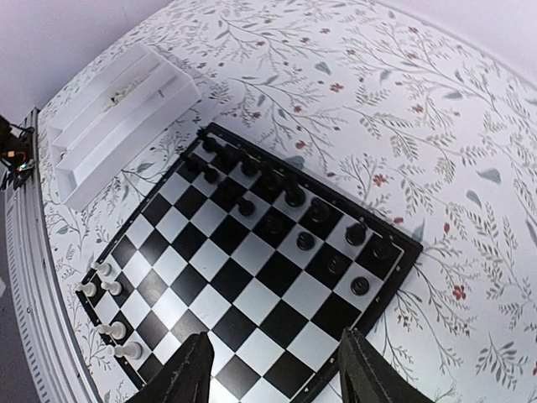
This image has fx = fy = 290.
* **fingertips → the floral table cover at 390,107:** 30.8 cm
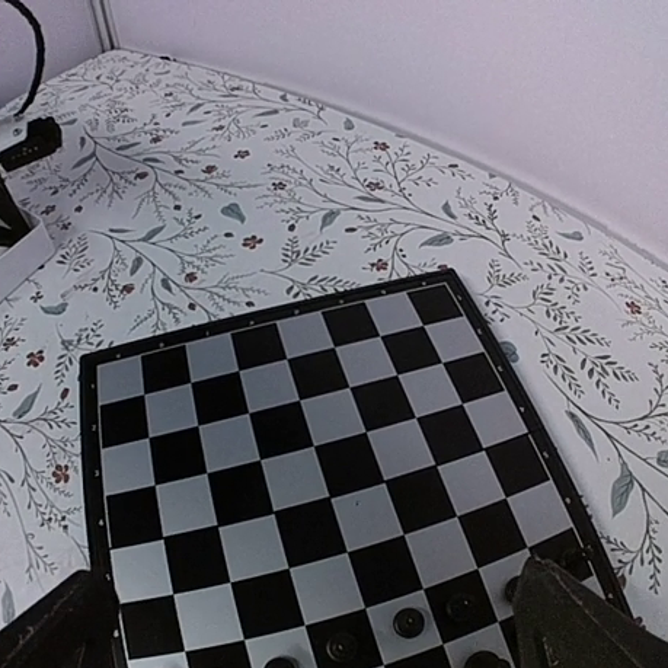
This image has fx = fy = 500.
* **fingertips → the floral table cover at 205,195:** 41.8 cm
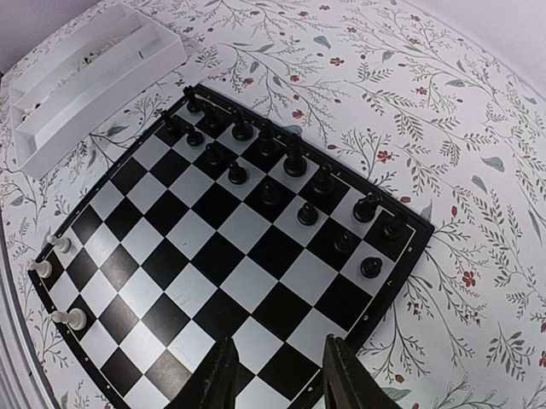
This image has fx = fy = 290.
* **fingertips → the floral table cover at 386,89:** 29.9 cm
